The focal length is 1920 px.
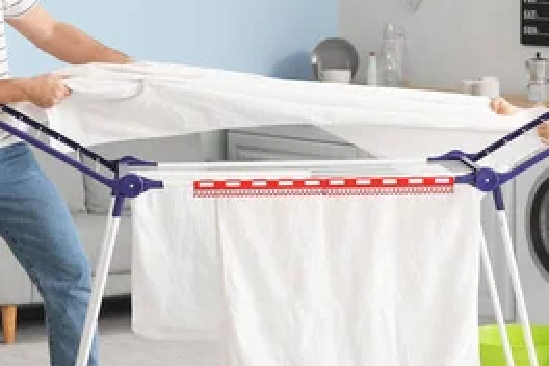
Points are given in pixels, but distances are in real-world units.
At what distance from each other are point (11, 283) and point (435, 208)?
2682 millimetres

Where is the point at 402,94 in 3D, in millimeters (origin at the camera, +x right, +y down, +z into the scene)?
(289, -200, 4329)

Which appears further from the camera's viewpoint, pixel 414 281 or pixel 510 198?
pixel 510 198

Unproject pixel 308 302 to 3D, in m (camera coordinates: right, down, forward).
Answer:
(0.07, 0.25, 4.06)

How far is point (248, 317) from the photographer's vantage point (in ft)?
13.2

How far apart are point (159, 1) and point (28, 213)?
295cm

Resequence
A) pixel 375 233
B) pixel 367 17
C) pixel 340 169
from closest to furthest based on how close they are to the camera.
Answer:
1. pixel 375 233
2. pixel 340 169
3. pixel 367 17

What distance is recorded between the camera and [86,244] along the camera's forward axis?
664 centimetres

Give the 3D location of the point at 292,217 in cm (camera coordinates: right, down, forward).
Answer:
(4, 7, 406)

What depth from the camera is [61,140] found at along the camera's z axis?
4.38m

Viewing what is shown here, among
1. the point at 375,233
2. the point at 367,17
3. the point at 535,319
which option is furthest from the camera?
the point at 367,17

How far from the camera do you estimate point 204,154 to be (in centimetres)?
753

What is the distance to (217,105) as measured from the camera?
13.9 feet

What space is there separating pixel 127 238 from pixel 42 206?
202 centimetres

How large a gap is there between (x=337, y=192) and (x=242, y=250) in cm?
24

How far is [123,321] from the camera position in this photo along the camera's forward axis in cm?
686

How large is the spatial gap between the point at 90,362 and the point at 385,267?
3.54 feet

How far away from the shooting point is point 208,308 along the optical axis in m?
4.30

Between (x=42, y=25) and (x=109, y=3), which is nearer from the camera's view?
(x=42, y=25)

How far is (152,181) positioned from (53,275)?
0.77m

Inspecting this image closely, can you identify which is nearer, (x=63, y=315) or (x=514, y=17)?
(x=63, y=315)

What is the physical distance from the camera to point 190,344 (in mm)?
6355

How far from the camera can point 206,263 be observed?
430 cm
